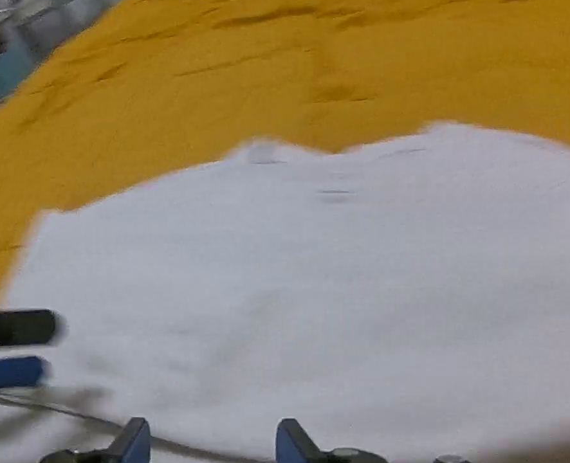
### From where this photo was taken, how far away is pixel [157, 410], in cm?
Its depth is about 22.1 centimeters.

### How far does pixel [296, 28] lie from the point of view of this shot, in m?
The camera is 0.756 meters from pixel [296, 28].

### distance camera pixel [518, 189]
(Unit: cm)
29.7 centimeters.

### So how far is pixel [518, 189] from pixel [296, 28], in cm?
Around 56.7 centimeters.

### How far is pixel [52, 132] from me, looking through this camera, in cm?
Its depth is about 70.1 centimeters.

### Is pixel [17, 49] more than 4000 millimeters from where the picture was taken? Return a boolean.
false

